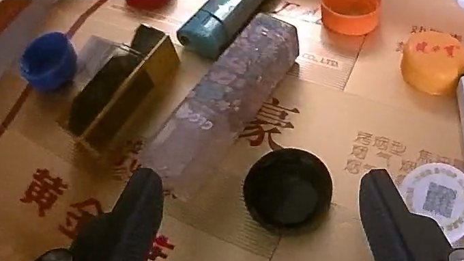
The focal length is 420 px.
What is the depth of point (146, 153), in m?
0.144
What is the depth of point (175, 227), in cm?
14.4
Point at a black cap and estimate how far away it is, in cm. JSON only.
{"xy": [288, 189], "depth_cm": 14.1}
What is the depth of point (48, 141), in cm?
17.5
